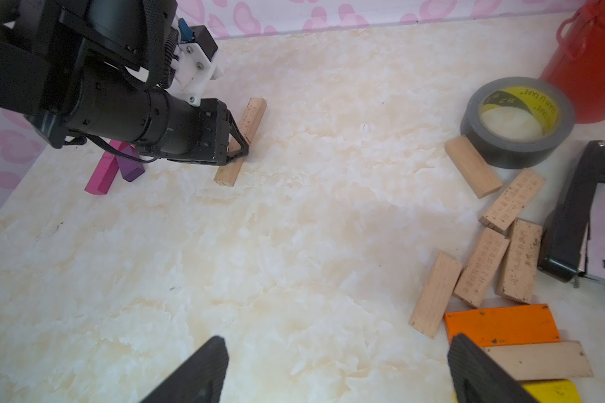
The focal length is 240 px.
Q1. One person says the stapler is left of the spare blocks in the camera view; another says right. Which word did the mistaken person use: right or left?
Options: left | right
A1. left

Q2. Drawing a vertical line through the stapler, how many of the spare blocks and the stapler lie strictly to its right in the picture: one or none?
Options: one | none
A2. none

